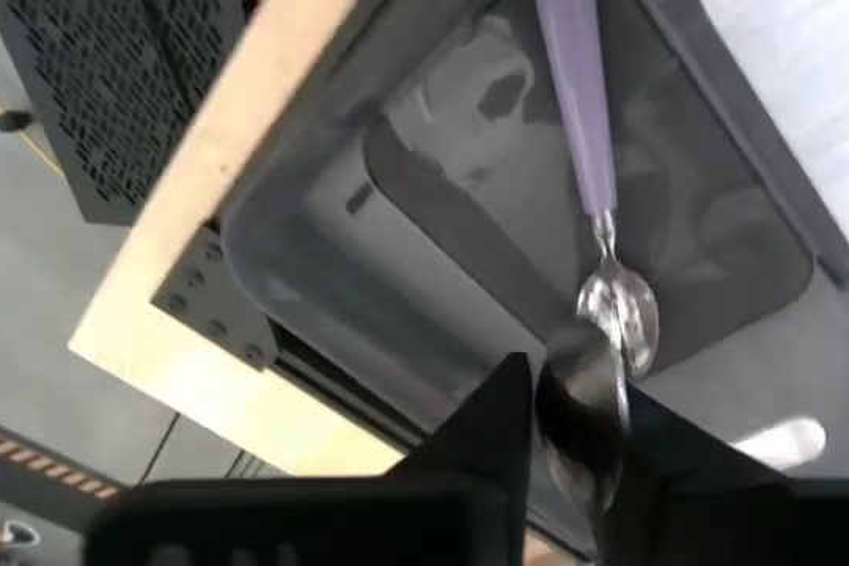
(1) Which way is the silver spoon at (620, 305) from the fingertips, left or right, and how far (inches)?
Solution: Right 1.8 in.
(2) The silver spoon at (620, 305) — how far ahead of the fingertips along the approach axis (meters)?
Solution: Approx. 0.124 m.
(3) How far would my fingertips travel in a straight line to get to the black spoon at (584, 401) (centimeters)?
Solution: Approx. 2.4 cm.
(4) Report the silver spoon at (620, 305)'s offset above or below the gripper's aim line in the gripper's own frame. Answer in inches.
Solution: Down 1.3 in.
